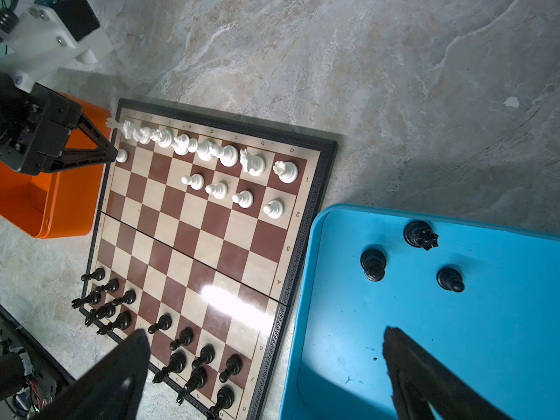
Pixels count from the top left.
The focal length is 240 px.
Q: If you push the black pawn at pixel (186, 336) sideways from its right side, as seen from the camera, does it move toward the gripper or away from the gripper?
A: away from the gripper
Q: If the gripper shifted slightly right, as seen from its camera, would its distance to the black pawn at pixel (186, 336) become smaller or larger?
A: larger
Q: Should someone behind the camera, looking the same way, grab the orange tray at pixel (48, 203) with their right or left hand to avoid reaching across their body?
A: left
